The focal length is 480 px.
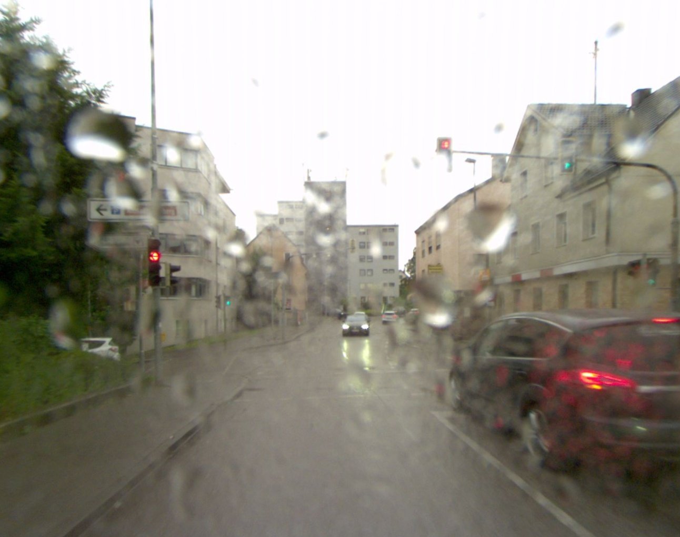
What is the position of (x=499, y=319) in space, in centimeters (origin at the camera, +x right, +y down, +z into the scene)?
(883, 296, 2714)

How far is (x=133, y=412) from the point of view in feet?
26.0

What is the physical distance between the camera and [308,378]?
13260 millimetres

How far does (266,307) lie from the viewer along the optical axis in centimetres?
4490

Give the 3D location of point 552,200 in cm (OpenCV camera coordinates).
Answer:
(897, -276, 2149)

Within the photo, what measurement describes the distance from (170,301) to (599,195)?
82.3 feet

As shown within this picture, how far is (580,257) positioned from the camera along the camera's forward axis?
62.0 ft

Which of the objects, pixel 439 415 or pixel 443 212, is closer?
pixel 439 415

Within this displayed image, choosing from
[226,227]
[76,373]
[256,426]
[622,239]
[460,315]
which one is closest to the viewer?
[256,426]

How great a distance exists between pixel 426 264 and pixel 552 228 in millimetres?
23827

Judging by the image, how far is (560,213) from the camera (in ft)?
67.8

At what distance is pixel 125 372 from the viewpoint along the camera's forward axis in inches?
439

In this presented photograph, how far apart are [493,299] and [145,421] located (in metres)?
23.3

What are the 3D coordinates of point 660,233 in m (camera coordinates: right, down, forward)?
(10.39, -1.02, 16.48)

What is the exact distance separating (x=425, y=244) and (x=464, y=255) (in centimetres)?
1233

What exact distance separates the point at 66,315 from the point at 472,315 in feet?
87.9

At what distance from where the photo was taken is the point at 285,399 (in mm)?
10010

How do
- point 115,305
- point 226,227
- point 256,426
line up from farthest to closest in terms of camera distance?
point 226,227 > point 115,305 > point 256,426

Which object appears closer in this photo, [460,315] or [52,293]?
[52,293]

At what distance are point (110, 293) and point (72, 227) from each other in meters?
14.5

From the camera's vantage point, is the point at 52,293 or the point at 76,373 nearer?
the point at 76,373

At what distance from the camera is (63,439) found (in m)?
6.00

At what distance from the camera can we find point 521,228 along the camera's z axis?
24.5 m
